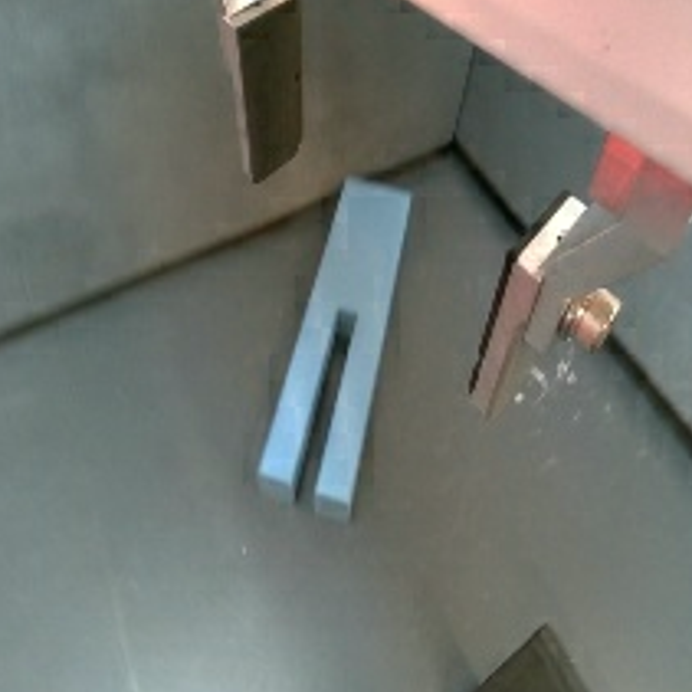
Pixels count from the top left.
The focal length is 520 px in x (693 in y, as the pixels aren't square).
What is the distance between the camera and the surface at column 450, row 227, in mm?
Approximately 309mm.
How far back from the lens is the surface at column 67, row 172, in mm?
It's about 250mm away.
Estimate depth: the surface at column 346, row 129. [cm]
I'd say 30.4cm.
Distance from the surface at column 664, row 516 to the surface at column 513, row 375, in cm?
15.5cm or so.
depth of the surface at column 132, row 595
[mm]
Around 200mm.
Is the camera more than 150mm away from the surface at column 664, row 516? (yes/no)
yes
